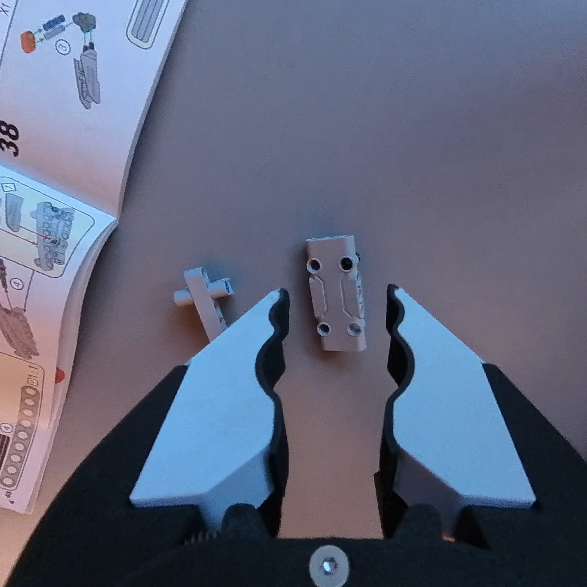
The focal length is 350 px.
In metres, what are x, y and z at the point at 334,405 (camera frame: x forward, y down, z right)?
(0.194, 0.065, 0.025)

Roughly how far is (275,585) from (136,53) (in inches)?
7.00

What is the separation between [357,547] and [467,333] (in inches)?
6.29

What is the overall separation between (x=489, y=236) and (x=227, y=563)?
0.575ft

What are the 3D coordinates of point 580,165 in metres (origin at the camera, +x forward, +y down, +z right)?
(0.158, -0.061, 0.140)

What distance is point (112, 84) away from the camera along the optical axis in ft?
0.508

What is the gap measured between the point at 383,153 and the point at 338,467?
0.579 ft

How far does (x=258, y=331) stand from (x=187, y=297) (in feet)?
0.228

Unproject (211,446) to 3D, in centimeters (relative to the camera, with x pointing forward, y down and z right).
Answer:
(7.2, 3.2, -1.6)

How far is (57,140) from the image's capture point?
0.528 feet

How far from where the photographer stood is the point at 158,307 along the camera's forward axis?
7.24 inches

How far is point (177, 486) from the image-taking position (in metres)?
0.065

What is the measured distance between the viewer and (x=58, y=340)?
6.73 inches

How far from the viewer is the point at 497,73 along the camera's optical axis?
152mm

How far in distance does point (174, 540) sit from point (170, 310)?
0.137 m

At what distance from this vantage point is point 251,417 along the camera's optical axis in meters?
0.078

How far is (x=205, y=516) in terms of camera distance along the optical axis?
0.208ft

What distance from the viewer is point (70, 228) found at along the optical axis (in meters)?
0.162
